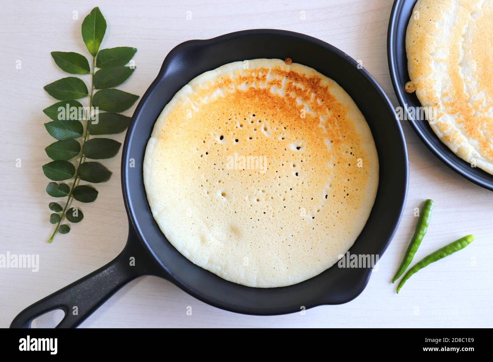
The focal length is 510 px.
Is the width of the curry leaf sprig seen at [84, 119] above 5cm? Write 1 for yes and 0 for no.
1
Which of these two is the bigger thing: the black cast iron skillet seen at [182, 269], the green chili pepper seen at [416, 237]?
the black cast iron skillet
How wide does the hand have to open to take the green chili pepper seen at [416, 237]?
roughly 0.7cm
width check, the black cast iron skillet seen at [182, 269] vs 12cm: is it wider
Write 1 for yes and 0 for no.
1
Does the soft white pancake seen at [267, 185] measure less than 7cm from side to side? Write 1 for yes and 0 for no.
0
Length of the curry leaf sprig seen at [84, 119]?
roughly 17.3cm
